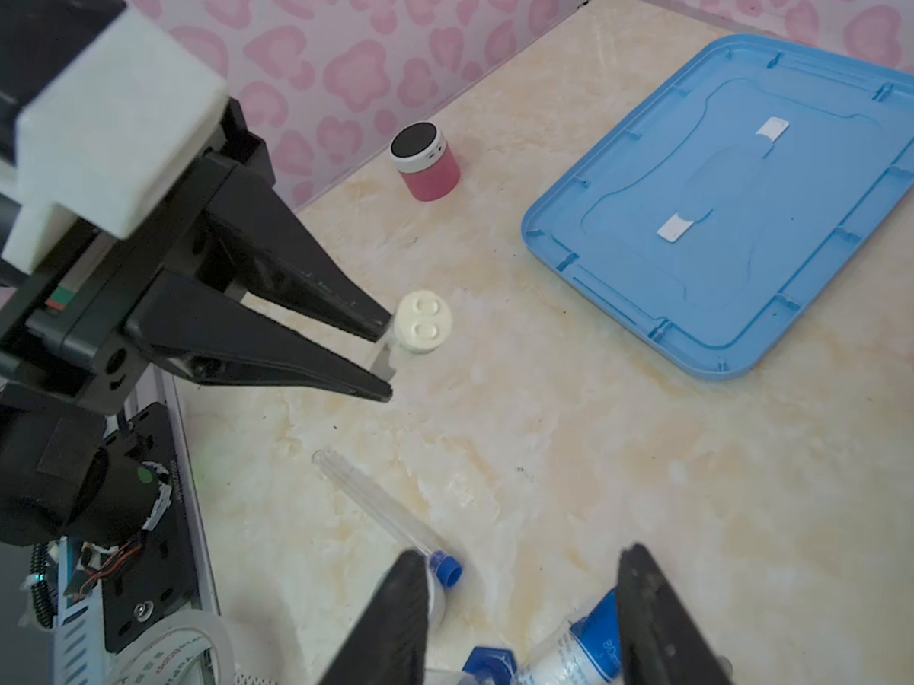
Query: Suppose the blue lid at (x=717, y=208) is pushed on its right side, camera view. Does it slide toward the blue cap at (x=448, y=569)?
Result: yes
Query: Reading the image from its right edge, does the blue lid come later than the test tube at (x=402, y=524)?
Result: no
